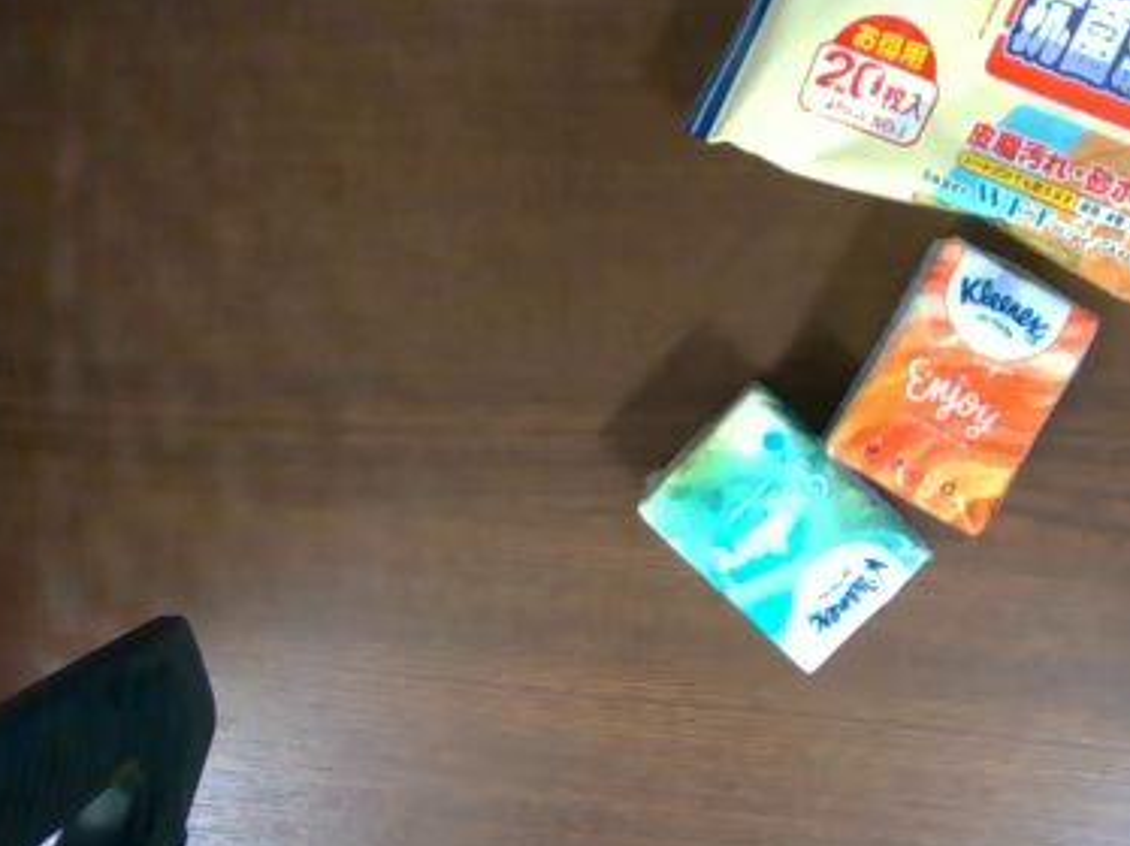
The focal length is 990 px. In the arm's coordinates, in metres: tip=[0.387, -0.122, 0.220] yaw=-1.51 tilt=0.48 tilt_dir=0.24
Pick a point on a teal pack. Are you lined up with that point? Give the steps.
Teal pack: pixel (805, 548)
Going straight down, the gripper lands at: (754, 442)
Gap right in the image ≈ 0.016 m
Gap up in the image ≈ -0.032 m
Image right, in the arm's axes = (cos(yaw), sin(yaw)) = (cos(-1.51), sin(-1.51)) = (0.061, -0.998)
Image up, in the arm's axes = (-sin(yaw), cos(yaw)) = (0.998, 0.061)
Move = gap right · image right + gap up · image up = 0.016 · (0.061, -0.998) + (-0.032) · (0.998, 0.061) = (-0.031, -0.018) m
Target = tip + move = (0.387, -0.122) + (-0.031, -0.018) = (0.356, -0.140) m
Distance to move = √((-0.031)² + (-0.018)²) = 0.036 m
Lined up (within 0.02 m)? 0.036 ≥ 0.02, so no
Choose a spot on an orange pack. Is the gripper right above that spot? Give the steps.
Orange pack: pixel (986, 342)
Going straight down, the gripper lands at: (754, 442)
Gap right in the image ≈ 0.068 m
Gap up in the image ≈ 0.030 m
Image right, in the arm's axes = (cos(yaw), sin(yaw)) = (cos(-1.51), sin(-1.51)) = (0.061, -0.998)
Image up, in the arm's axes = (-sin(yaw), cos(yaw)) = (0.998, 0.061)
Move = gap right · image right + gap up · image up = 0.068 · (0.061, -0.998) + 0.030 · (0.998, 0.061) = (0.034, -0.066) m
Target = tip + move = (0.387, -0.122) + (0.034, -0.066) = (0.421, -0.188) m
Distance to move = √(0.034² + (-0.066)²) = 0.074 m
Lined up (within 0.02 m)? 0.074 ≥ 0.02, so no
